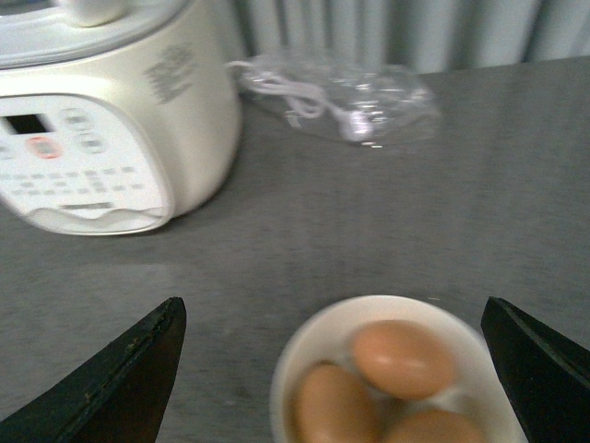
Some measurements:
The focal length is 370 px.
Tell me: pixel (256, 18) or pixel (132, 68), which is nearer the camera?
pixel (132, 68)

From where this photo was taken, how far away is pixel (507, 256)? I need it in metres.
about 0.288 m

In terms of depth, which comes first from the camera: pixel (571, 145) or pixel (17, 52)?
pixel (17, 52)

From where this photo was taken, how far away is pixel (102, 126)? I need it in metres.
about 0.249 m

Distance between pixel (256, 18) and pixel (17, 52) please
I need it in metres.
about 0.298 m

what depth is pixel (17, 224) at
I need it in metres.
about 0.393 m

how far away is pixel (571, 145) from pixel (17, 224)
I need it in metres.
about 0.590 m

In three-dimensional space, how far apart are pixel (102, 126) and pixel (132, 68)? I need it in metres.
about 0.044 m

